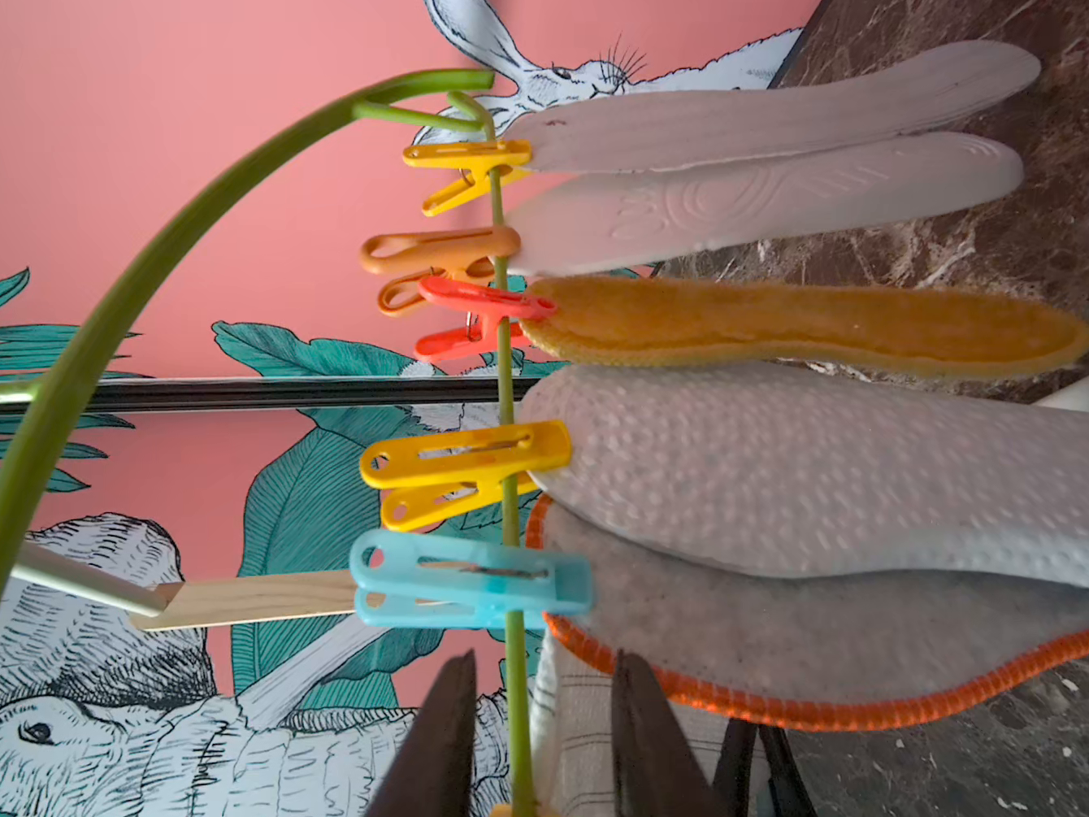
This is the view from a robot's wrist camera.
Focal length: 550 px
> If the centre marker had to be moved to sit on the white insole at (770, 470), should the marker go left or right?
right
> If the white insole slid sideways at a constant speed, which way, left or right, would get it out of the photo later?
left
